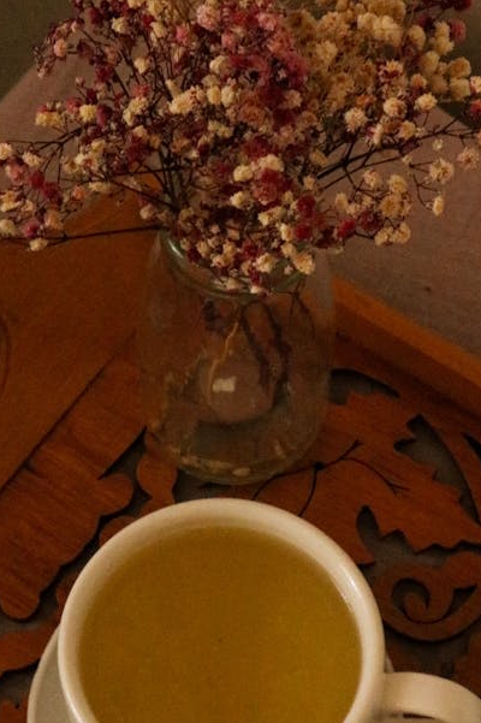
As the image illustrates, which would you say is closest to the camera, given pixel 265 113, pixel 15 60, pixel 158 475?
pixel 265 113

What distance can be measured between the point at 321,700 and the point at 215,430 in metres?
0.18

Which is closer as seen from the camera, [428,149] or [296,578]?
[296,578]

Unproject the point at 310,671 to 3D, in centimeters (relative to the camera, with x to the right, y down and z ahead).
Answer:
(3, 13, 58)

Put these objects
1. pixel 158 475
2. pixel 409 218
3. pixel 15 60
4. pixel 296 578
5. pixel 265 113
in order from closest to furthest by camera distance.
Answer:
pixel 265 113
pixel 296 578
pixel 158 475
pixel 409 218
pixel 15 60

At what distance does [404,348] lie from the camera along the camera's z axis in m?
0.75

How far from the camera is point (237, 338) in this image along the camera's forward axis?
0.67 metres

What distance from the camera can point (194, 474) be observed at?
723 mm

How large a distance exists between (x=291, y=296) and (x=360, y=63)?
139mm

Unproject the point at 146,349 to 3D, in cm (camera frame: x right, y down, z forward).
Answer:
(-5, -1, 70)

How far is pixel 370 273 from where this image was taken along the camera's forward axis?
874 millimetres

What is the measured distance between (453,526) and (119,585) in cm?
20

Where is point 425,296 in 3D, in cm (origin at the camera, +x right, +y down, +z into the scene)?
(11, -4, 87)

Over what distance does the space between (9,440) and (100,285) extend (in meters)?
0.09

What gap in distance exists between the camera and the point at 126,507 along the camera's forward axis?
0.71 meters

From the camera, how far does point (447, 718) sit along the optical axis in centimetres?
55

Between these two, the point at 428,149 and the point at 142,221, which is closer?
the point at 142,221

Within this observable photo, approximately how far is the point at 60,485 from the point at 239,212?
209 mm

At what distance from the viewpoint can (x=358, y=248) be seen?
885 mm

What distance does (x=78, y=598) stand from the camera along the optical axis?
57cm

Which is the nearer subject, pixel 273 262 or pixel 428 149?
pixel 273 262

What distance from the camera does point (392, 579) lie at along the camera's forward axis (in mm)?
700

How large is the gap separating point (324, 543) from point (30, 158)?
0.20 metres
